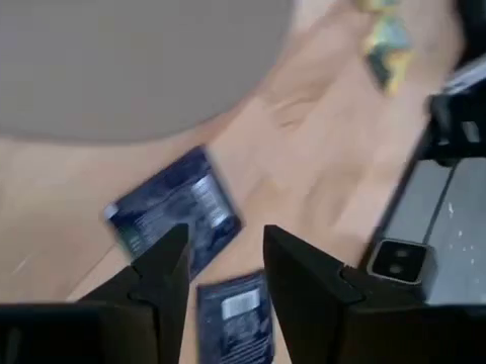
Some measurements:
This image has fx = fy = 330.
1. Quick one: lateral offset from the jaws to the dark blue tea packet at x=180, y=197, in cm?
I'd say 2.1 centimetres to the left.
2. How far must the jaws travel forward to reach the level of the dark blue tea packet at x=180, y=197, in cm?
8.3 centimetres from the fingertips.
